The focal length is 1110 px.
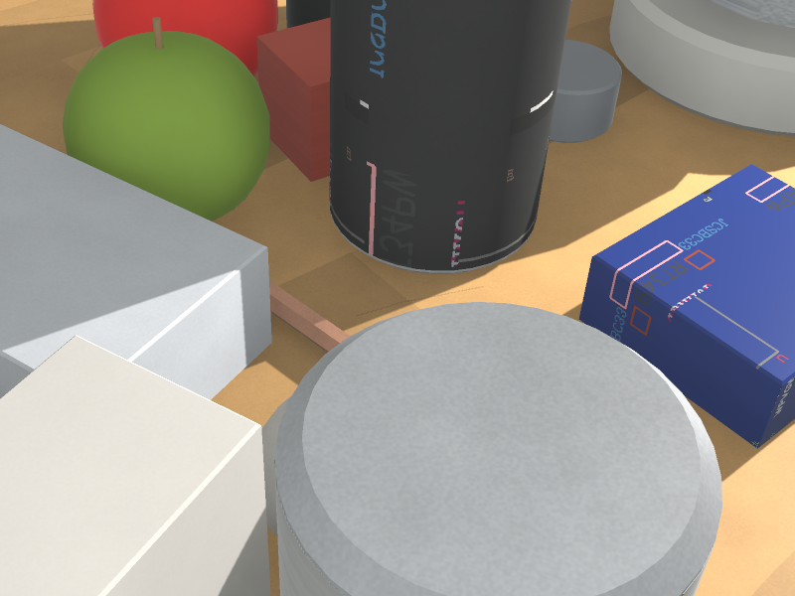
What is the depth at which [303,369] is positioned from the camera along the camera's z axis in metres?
0.342

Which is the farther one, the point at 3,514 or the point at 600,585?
the point at 3,514

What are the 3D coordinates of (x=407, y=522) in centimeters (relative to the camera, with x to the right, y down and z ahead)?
(0.1, 3.0, 15.0)

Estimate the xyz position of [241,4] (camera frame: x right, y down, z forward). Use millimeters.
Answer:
(-58, -109, 414)

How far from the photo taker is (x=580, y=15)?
1.712 feet

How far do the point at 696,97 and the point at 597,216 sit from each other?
0.277 feet

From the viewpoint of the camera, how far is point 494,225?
365 millimetres

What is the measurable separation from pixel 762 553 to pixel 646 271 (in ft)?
0.295

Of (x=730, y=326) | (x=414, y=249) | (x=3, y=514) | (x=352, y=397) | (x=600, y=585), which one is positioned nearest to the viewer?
(x=600, y=585)

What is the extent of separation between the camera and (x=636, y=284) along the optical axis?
1.101 feet

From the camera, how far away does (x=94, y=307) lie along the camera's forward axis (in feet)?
0.982

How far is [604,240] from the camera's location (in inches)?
15.57

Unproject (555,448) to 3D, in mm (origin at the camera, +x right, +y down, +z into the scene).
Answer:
(23, 22, 162)

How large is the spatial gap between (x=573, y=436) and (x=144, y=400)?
0.112 metres

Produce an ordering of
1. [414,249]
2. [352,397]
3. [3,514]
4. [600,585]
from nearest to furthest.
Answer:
1. [600,585]
2. [352,397]
3. [3,514]
4. [414,249]

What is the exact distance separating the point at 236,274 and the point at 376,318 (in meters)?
0.062

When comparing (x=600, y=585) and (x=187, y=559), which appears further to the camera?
(x=187, y=559)

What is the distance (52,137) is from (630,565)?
0.339m

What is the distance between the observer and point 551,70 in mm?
340

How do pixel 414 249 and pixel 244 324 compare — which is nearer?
pixel 244 324

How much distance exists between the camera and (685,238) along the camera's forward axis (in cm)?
35.3

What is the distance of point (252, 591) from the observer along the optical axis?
27.0cm

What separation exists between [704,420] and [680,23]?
18.7 cm
